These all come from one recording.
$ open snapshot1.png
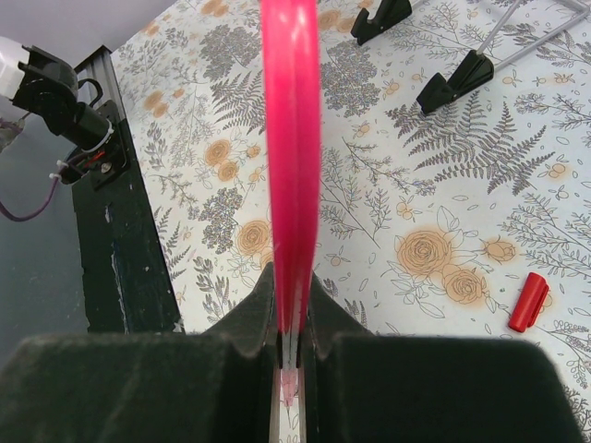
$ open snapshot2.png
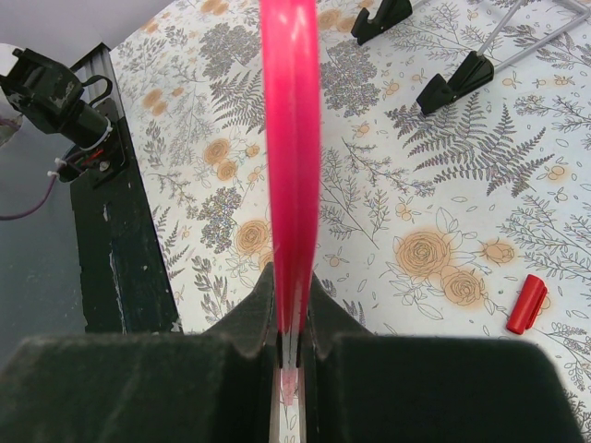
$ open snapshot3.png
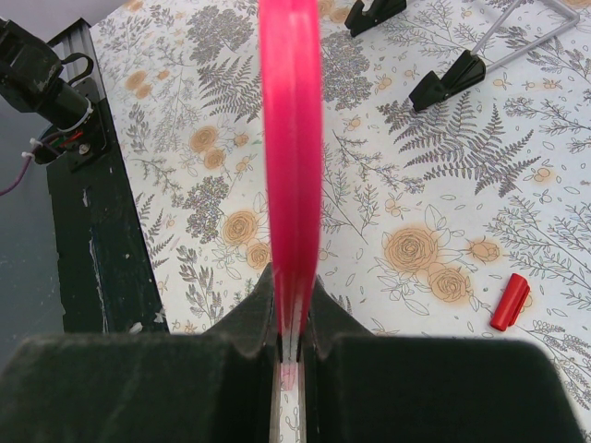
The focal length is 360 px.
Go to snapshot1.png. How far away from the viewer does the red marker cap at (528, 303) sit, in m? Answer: approx. 0.249 m
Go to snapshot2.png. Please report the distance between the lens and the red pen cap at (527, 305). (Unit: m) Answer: approx. 0.249 m
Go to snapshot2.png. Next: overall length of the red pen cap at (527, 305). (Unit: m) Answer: approx. 0.043 m
